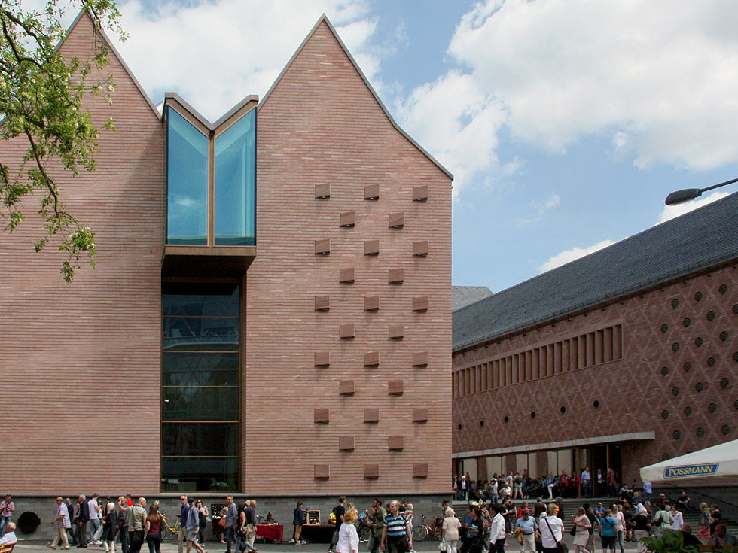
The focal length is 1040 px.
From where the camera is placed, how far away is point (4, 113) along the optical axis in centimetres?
1840

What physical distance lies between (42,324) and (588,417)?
96.2ft

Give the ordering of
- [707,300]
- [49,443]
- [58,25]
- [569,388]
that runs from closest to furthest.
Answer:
[58,25]
[49,443]
[707,300]
[569,388]

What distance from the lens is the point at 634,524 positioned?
34811 millimetres

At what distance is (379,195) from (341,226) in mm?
1699

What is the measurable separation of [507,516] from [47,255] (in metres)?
16.2

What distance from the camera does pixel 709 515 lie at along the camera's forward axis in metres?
27.4

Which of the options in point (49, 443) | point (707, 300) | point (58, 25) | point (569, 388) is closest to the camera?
point (58, 25)

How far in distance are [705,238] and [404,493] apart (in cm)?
2097

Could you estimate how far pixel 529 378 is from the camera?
5784 cm

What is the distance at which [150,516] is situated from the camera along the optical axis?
2164 cm

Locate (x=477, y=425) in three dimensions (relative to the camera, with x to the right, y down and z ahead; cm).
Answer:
(671, 926, 6458)

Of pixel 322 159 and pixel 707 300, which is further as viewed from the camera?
pixel 707 300

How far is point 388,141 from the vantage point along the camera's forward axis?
1367 inches

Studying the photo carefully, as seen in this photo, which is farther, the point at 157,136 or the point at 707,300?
the point at 707,300

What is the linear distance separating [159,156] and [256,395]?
829cm

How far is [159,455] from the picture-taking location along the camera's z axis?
3207 centimetres

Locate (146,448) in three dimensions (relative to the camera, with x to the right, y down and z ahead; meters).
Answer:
(-6.83, 5.29, 31.86)

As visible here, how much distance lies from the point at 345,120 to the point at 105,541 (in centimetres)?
1589

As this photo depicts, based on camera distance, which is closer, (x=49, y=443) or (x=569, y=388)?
(x=49, y=443)

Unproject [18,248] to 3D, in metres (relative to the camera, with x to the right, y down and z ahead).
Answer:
(-10.86, -0.86, 32.15)

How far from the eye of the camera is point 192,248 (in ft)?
102

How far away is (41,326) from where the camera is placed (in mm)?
31869
